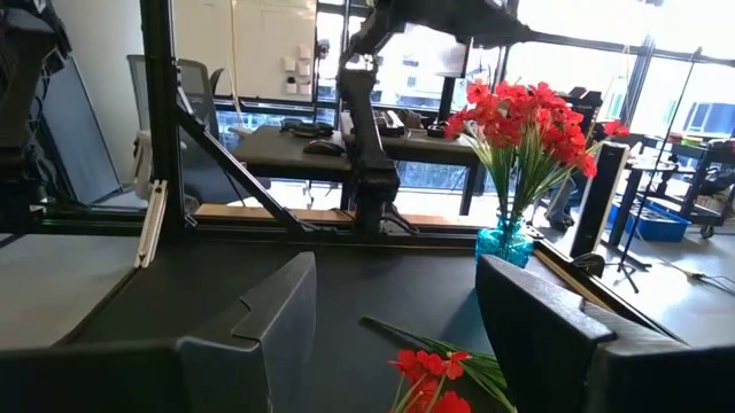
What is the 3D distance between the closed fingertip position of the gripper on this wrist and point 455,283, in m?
0.544

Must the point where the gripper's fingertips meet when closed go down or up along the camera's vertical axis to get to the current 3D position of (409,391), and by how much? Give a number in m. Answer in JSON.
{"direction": "down", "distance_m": 0.168}

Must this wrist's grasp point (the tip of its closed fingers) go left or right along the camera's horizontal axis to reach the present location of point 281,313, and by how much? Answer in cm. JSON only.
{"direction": "left", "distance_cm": 2.8}

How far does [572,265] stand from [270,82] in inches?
121.29

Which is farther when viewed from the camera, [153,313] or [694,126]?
[694,126]

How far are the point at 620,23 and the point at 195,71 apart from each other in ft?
12.276

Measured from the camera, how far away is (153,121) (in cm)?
61.4

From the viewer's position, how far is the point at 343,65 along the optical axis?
78.0cm

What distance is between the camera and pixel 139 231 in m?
0.675

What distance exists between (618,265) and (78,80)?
4.476 m

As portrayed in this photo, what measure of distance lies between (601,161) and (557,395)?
270.7cm

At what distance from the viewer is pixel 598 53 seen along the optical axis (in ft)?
11.646

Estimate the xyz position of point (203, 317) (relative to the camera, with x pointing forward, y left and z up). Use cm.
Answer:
(48.0, 22.1, -14.3)

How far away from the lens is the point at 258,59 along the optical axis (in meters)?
3.150

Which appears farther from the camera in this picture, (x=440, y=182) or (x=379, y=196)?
(x=440, y=182)

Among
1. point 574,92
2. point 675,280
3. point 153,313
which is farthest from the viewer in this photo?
point 675,280

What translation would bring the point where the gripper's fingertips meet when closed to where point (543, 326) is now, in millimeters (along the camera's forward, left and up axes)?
(-35, -23, -5)

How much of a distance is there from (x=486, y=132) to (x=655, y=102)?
4219 mm

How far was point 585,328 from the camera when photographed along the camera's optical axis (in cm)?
6.5

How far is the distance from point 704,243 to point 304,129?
4168 mm

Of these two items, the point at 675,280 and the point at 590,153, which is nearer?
the point at 590,153

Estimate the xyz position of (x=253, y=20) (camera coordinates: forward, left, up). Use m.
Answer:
(3.047, 1.001, 1.537)

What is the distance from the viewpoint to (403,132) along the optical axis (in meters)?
1.141

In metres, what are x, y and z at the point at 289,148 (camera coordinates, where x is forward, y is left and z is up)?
(1.231, 0.280, 0.192)

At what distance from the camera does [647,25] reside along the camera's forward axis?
11.510ft

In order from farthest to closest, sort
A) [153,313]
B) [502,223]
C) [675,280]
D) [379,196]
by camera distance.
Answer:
[675,280] → [379,196] → [502,223] → [153,313]

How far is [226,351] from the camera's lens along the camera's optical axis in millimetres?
48
